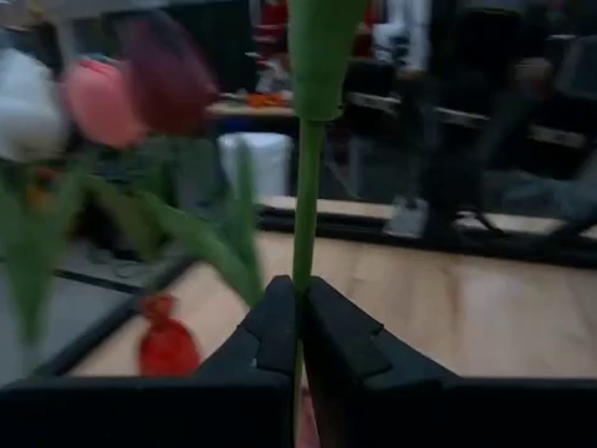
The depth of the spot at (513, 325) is 490 mm.
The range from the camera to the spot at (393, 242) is 681 mm.
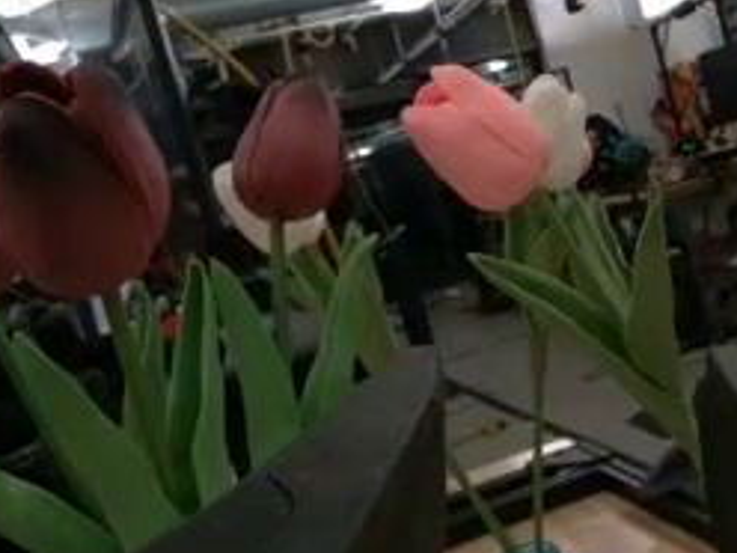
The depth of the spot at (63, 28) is 5082 mm.
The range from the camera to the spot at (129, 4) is 1131 mm.
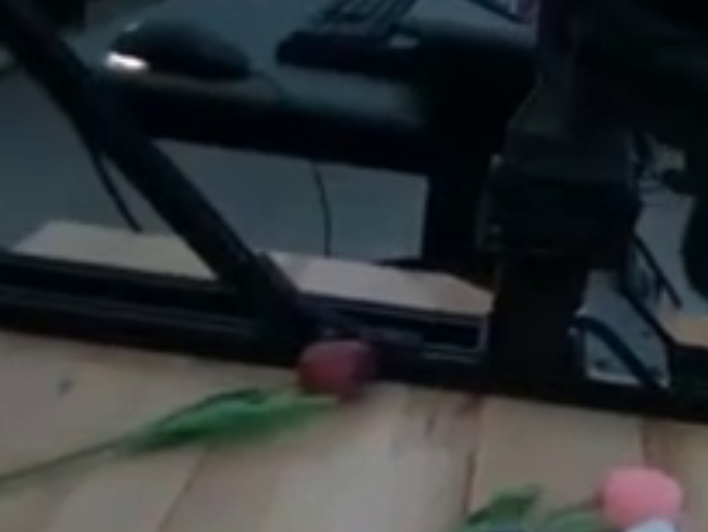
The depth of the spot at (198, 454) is 577 mm.
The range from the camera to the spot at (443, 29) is 987 mm.
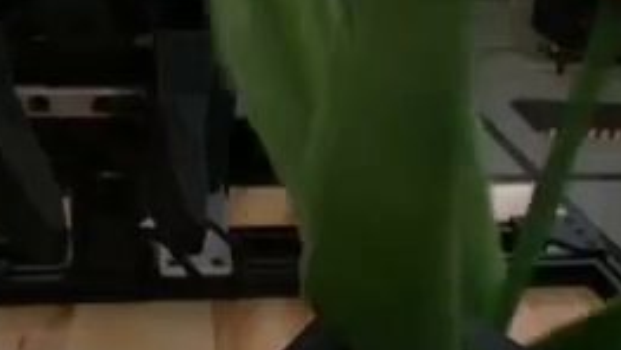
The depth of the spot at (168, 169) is 203 mm.
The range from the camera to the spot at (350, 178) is 92 mm.
